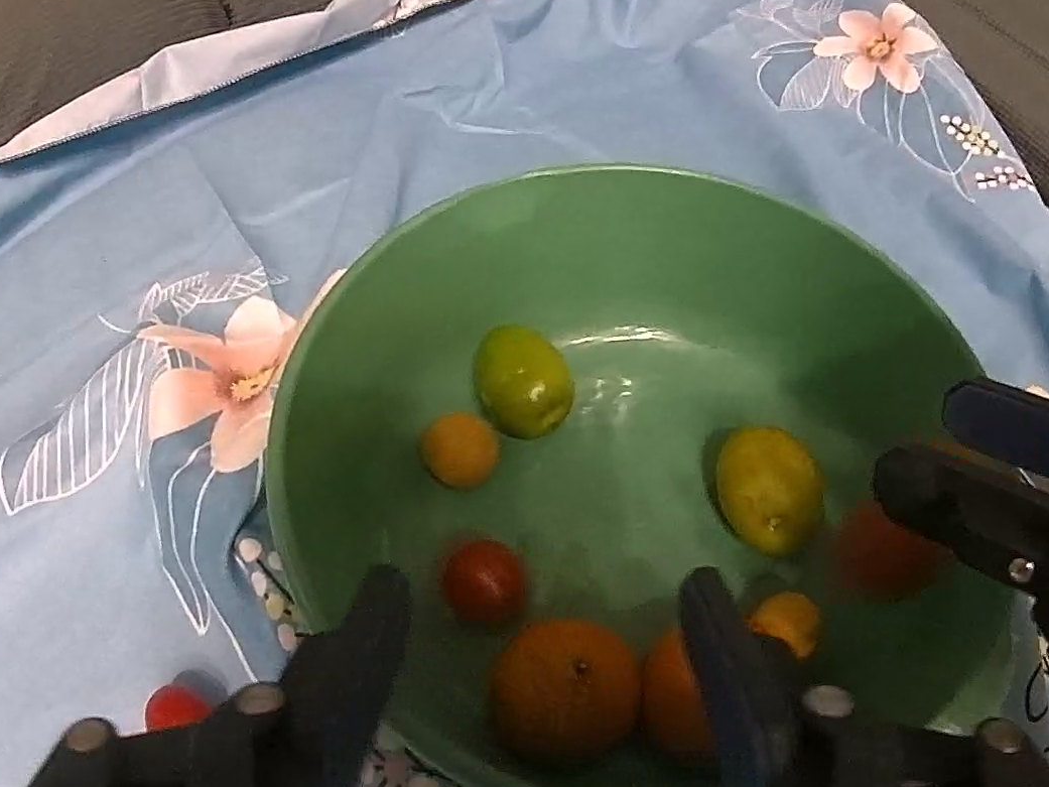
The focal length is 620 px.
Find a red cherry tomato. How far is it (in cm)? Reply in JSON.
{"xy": [486, 592], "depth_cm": 17.3}
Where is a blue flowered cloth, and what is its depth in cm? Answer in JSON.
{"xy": [88, 277], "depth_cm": 27.6}
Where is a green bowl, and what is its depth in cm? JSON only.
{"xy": [698, 304], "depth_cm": 24.0}
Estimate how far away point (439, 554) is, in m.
0.198
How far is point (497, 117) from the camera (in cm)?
36.8
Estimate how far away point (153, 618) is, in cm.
18.2
